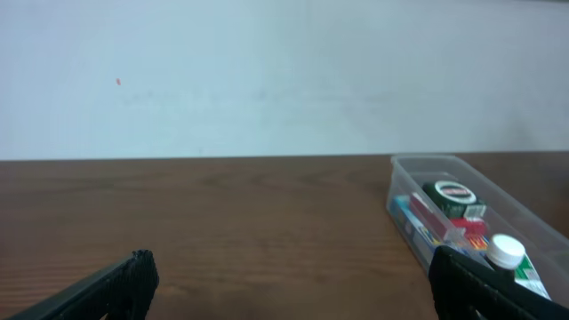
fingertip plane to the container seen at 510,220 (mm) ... 251
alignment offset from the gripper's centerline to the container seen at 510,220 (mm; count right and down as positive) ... (313, 179)
